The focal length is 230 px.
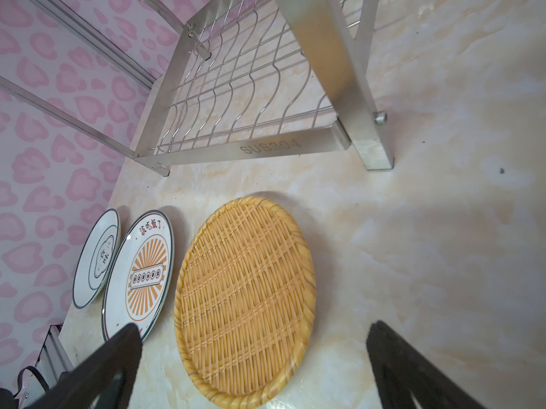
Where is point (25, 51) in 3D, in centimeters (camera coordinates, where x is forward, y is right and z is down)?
(51.2, -61.8, -35.7)

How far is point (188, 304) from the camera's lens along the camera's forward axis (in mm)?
257

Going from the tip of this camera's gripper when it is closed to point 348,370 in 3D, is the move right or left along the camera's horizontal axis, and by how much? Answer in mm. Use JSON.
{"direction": "right", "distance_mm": 61}

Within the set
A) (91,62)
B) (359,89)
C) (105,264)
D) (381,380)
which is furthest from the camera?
(91,62)

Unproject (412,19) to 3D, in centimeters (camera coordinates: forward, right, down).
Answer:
(23.3, 13.2, -16.5)

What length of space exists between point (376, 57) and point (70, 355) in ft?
2.305

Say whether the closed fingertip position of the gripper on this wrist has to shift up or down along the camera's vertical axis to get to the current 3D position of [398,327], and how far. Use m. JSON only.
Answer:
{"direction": "down", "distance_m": 0.025}

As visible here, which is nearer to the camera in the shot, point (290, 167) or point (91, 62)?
point (290, 167)

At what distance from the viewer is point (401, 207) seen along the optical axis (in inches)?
7.26

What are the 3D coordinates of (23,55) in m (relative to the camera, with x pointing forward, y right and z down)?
(0.510, -0.620, -0.347)

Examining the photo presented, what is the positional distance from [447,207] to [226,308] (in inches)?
8.13

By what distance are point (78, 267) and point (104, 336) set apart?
26.6 cm

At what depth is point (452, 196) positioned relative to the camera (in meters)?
0.170

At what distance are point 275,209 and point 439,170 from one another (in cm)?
12.9

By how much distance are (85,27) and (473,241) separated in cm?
91.3

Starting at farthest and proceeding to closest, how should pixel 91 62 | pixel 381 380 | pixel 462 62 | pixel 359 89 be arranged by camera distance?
1. pixel 91 62
2. pixel 462 62
3. pixel 359 89
4. pixel 381 380

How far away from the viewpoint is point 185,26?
43.3 centimetres

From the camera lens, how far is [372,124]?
0.521 ft

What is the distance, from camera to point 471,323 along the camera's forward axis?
144 millimetres

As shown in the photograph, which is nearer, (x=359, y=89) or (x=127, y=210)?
(x=359, y=89)

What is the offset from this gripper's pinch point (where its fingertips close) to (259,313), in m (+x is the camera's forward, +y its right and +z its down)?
(0.116, -0.005, 0.043)

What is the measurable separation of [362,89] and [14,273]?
2.634 ft

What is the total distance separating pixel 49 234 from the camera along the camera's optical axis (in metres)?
0.550

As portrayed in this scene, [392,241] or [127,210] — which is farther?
[127,210]

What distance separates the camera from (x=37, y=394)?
16.73 inches

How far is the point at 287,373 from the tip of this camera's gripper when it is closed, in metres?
0.096

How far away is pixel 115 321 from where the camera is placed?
1.148ft
